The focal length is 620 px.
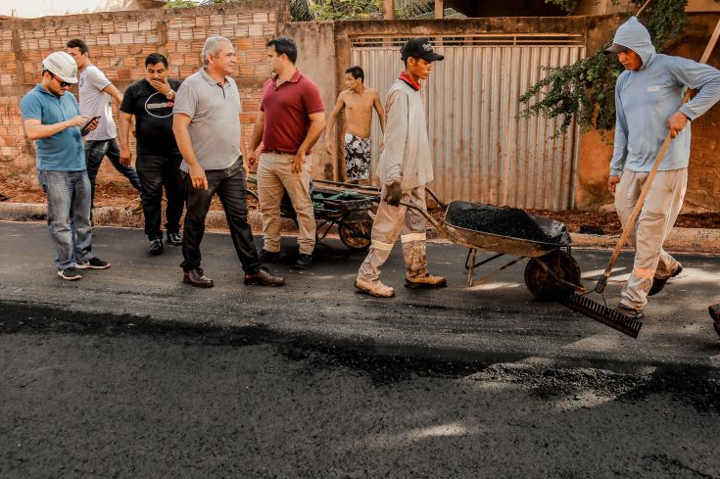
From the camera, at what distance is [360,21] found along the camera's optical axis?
9.26 meters

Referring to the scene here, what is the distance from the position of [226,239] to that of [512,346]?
446 centimetres

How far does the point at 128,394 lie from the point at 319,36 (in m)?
7.07

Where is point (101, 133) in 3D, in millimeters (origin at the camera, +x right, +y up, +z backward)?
(-3125, 1278, -7588)

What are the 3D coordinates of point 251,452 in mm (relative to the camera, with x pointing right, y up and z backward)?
(-522, -1020, -2991)

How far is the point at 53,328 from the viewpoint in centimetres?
466

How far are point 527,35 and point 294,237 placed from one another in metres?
4.40

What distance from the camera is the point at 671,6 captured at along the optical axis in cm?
732

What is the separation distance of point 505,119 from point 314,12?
651 inches

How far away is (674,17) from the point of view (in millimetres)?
7327

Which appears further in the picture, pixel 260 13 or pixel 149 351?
pixel 260 13

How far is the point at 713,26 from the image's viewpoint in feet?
27.3

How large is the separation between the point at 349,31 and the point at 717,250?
576cm

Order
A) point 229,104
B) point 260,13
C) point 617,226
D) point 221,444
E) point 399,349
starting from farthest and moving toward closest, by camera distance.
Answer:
1. point 260,13
2. point 617,226
3. point 229,104
4. point 399,349
5. point 221,444

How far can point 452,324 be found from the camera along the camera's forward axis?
4.64 metres

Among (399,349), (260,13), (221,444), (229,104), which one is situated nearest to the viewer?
(221,444)

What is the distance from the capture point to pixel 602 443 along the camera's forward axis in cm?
303

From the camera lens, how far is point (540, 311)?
4918 millimetres

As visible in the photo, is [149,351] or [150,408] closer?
[150,408]

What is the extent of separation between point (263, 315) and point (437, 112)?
5.39 meters

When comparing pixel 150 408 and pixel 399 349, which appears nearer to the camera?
pixel 150 408

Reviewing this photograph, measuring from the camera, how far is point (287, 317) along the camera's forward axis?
4.82 meters

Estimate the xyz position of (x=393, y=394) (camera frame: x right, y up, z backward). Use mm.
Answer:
(190, -883, -3554)
